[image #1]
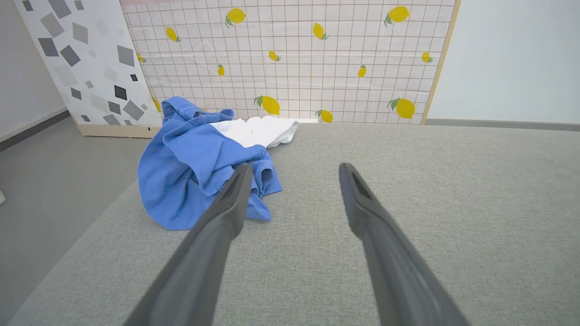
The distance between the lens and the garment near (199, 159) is 10.7 inches.
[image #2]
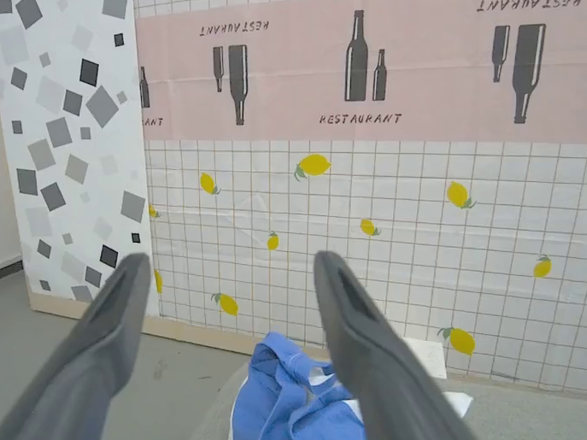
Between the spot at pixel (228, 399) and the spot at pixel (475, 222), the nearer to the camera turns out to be the spot at pixel (228, 399).
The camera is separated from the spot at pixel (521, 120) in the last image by 35.1 inches.
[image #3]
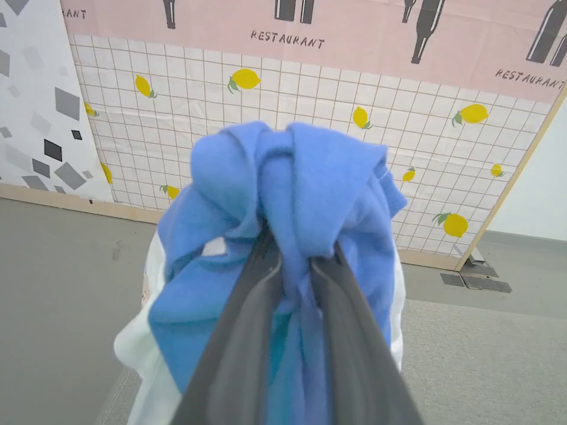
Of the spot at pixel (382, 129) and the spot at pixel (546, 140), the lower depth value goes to the spot at pixel (382, 129).
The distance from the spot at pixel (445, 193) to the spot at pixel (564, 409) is 23.7 inches.
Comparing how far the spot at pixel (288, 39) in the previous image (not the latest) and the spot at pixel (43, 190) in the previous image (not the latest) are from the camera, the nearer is the spot at pixel (288, 39) in the previous image (not the latest).
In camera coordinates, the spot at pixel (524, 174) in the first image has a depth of 12.3 inches.
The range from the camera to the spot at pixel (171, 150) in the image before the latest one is 41.5 inches.
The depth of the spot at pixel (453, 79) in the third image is 26.0 inches.
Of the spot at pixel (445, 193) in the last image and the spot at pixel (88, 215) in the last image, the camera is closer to the spot at pixel (445, 193) in the last image.
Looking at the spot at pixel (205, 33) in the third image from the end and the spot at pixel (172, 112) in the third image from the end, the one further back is the spot at pixel (205, 33) in the third image from the end.
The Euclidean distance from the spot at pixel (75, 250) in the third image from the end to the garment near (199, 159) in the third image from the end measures 7.8 inches.
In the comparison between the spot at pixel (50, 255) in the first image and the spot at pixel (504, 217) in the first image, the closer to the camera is the spot at pixel (504, 217) in the first image.
